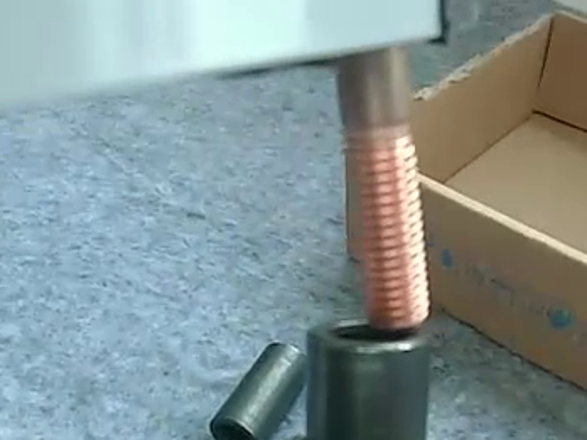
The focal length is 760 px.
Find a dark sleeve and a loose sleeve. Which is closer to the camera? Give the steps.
Dark sleeve: at (368, 408), depth ≈ 10.4 cm
Loose sleeve: at (257, 398), depth ≈ 23.3 cm
Comparison: 10.4 < 23.3
Closer to the camera: dark sleeve
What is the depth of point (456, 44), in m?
0.441
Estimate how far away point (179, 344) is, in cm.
26.6
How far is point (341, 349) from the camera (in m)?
0.102
